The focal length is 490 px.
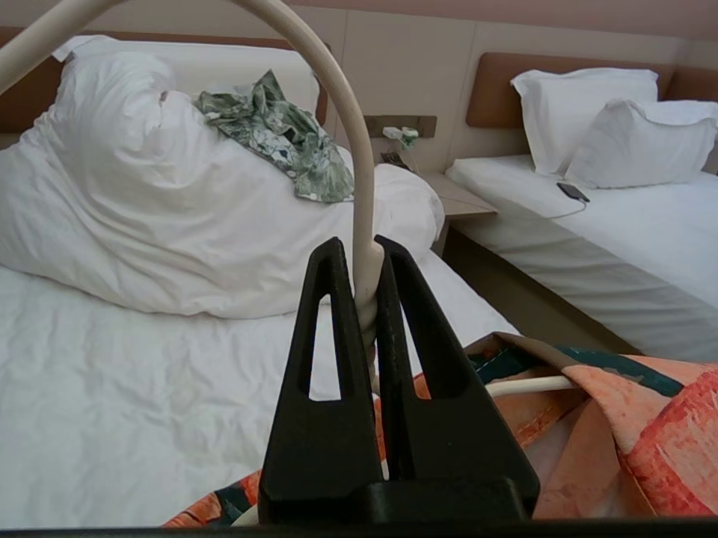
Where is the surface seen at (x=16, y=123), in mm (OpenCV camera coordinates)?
(-997, -426, 1335)

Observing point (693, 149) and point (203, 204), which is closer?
point (203, 204)

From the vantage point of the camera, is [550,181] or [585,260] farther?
[550,181]

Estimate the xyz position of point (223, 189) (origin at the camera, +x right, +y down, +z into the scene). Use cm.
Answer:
(-25.9, -15.1, 90.9)

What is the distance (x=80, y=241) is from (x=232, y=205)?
12.47 inches

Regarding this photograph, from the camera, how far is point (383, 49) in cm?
181.8

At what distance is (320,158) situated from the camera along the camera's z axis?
1.01 metres

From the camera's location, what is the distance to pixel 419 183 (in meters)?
1.38

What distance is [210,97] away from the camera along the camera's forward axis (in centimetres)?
100.9

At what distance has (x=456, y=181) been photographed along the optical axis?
2083 mm

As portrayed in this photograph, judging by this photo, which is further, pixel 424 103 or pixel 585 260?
pixel 424 103

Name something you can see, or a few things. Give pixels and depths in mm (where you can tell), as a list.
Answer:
- curved hook [334,78]
- green-and-white leaf-print garment [277,134]: 982 mm
- bunched white duvet [150,202]: 891 mm
- nightstand [457,197]: 1930 mm

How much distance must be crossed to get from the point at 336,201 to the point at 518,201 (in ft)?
3.30

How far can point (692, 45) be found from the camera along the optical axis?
7.835 feet

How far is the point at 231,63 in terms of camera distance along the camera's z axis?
136.5 centimetres

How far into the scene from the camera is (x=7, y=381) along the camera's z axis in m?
0.72

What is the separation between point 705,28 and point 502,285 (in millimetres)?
1657

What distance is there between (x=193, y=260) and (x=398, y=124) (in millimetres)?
1309
